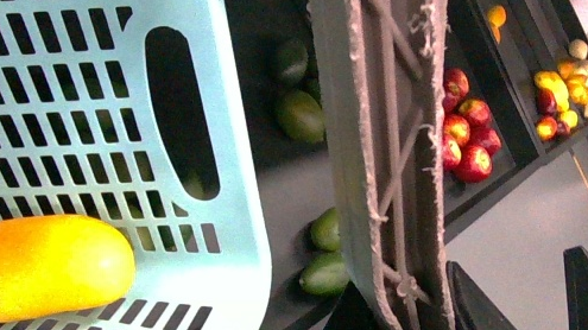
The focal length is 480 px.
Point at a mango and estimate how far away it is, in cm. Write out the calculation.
Location: (48, 267)
Endpoints: (49, 215), (57, 313)
Size in the image = √((57 − 49)² + (313 − 215)²) = 98 px
Actual size ≈ 5.4 cm
Depth = focal length × actual size ÷ size in the image = 480 × 5.4 ÷ 98 = 26.4 cm
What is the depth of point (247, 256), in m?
0.288
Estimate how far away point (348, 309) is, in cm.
8.0
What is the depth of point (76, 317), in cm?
27.2
